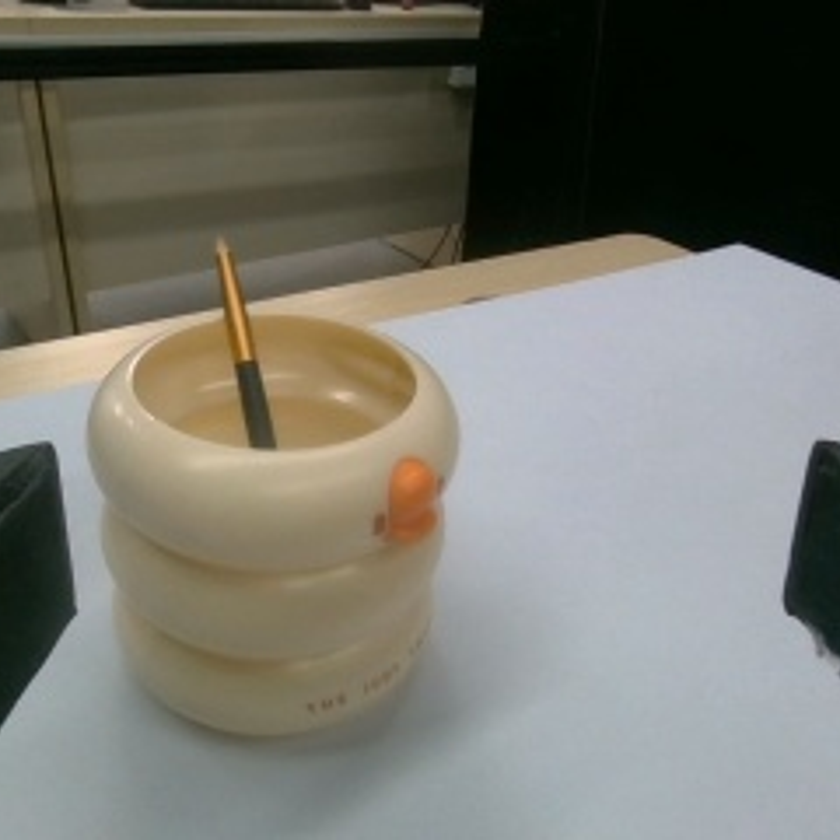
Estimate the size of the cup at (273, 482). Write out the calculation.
Physical span ~ 12.4 cm
Edges: (273, 316), (273, 733)
Apparent span = 733 - 316 = 417 px
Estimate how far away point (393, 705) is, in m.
0.236
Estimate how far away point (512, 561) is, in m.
0.294
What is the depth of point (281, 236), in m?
1.708
